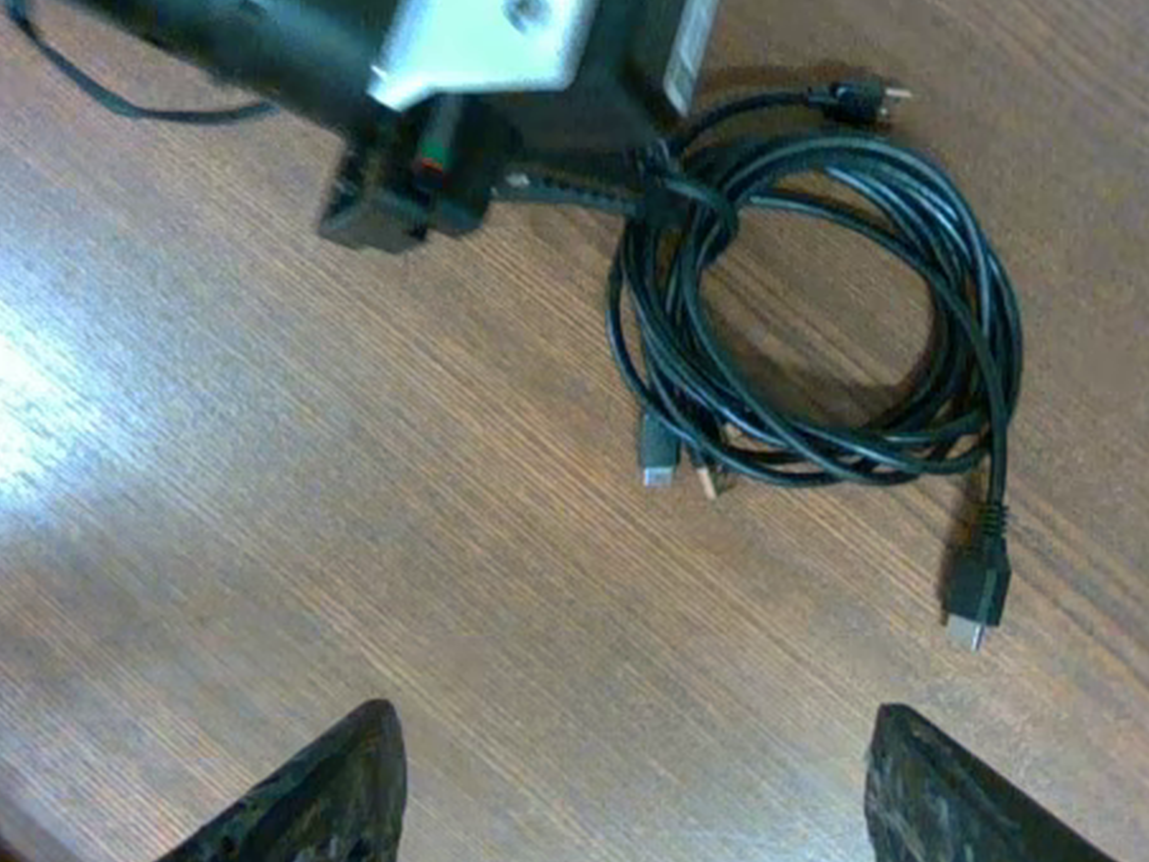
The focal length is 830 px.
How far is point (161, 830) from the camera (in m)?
0.309
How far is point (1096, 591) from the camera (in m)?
0.305
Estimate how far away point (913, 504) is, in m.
0.311
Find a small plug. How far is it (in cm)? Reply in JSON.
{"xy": [982, 570], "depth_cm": 29.8}
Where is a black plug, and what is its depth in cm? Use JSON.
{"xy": [857, 102], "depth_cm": 31.9}
